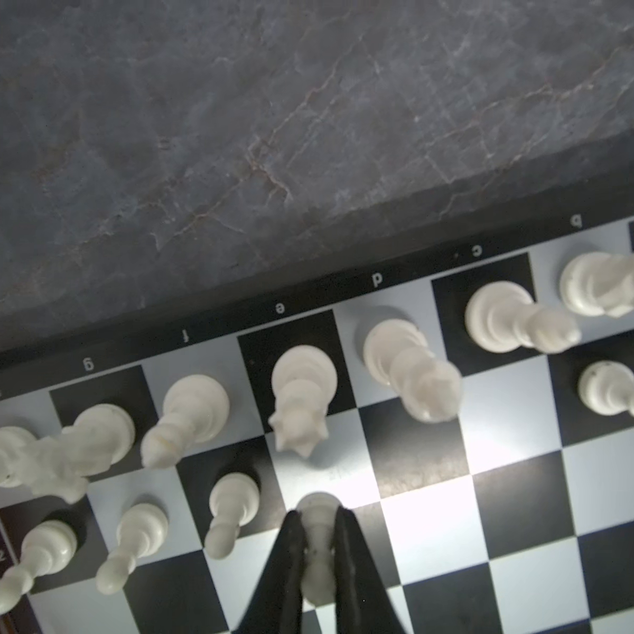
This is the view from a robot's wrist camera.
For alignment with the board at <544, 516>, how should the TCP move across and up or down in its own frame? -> 7.7 cm to the right, 2.2 cm down
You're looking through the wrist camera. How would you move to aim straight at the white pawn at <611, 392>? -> 8.9 cm to the right, 2.2 cm up
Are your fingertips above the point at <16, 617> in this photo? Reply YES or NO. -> YES
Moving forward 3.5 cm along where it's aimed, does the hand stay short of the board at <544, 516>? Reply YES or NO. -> NO
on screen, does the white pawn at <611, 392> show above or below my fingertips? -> above
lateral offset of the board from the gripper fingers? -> 7.7 cm to the right
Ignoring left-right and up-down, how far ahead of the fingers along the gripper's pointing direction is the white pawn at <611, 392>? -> 2.4 cm
